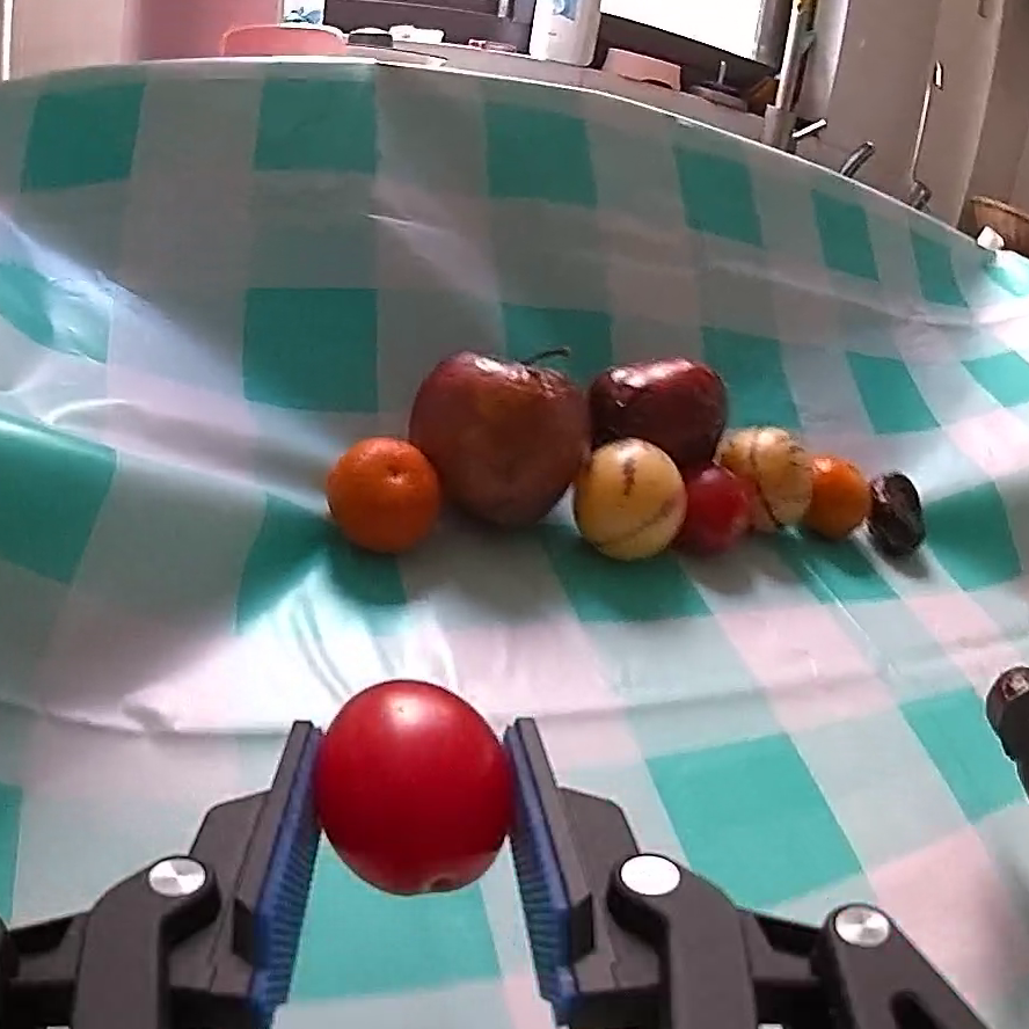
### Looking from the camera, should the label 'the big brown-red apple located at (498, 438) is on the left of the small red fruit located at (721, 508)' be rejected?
No

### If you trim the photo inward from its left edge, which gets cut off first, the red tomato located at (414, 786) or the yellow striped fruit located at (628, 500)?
The red tomato

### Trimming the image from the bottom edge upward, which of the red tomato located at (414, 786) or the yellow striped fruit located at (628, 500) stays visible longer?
The yellow striped fruit

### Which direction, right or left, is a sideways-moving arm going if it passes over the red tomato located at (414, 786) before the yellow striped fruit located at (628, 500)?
Right

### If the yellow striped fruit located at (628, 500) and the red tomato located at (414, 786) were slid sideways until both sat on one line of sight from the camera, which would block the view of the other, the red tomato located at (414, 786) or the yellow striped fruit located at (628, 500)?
The red tomato

